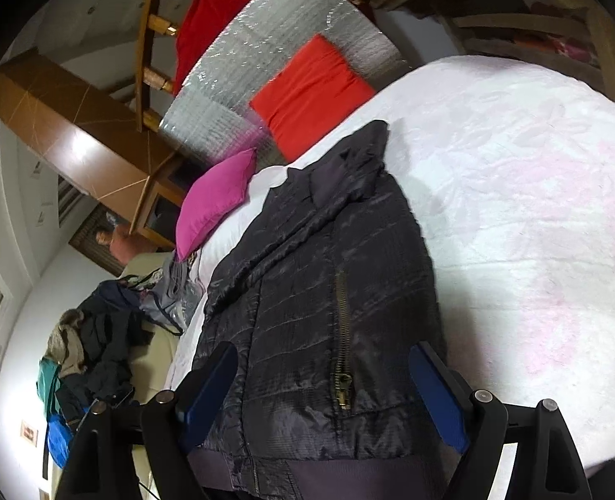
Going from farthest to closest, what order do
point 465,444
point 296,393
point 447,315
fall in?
point 296,393
point 447,315
point 465,444

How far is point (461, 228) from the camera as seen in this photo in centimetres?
20.2

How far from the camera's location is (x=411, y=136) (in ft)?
1.12

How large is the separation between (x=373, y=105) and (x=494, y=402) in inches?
26.54

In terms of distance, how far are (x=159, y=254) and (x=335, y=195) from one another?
1176 mm

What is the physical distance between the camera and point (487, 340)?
5.36 inches

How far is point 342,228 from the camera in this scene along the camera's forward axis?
299 millimetres

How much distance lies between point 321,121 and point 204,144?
0.61m

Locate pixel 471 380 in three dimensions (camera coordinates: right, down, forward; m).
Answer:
(0.110, 0.086, 0.131)

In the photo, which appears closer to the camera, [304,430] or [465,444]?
[465,444]

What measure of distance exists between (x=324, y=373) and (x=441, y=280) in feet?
0.42

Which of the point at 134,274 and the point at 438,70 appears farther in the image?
the point at 134,274

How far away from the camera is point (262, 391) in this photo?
0.24 m

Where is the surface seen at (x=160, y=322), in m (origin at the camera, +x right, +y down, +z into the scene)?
(-0.565, 0.261, 0.838)

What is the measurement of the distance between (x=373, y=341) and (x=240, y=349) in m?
0.24

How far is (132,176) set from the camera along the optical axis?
37.61 inches

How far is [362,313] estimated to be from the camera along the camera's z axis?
0.676 ft

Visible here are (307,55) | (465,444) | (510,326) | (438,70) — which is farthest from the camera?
(307,55)

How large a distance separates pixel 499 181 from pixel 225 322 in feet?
1.59

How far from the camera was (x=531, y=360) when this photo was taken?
105 mm

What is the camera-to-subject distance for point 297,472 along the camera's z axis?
0.585 feet

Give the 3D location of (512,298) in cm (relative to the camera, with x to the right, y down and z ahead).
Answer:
(14.2, 3.1, 13.5)

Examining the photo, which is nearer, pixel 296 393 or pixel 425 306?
pixel 425 306
